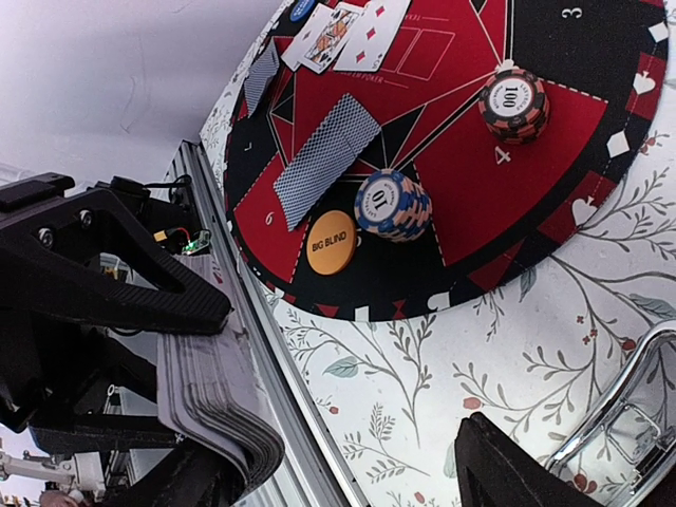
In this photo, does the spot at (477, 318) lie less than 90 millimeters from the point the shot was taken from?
No.
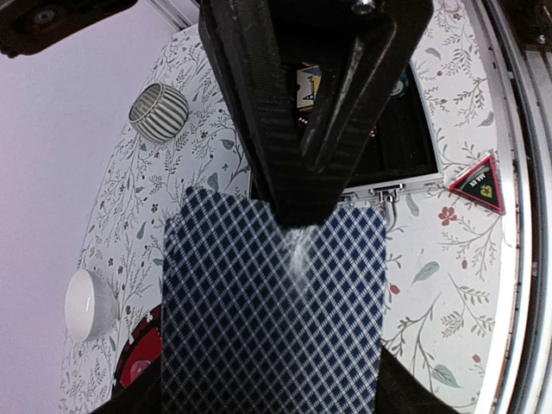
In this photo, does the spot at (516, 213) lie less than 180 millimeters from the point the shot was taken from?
No.
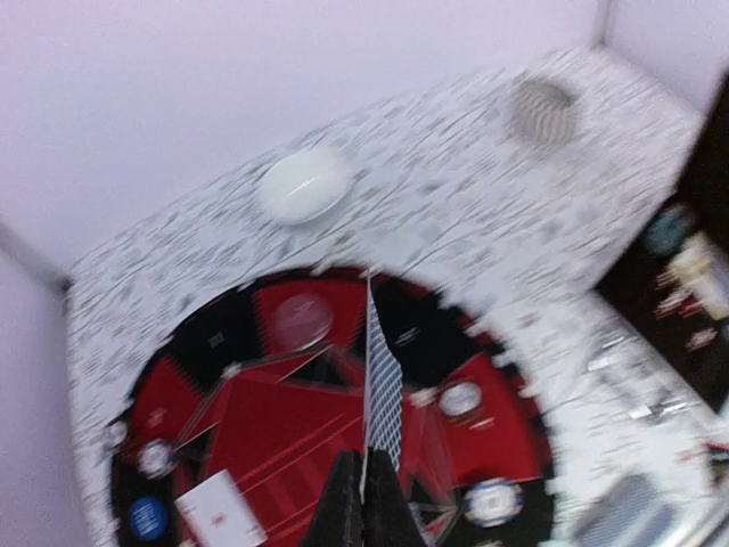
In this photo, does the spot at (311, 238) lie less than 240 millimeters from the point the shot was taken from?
No.
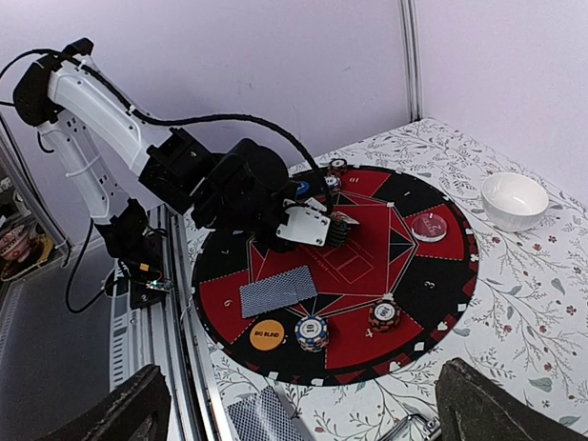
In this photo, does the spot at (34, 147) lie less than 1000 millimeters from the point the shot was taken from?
Yes.
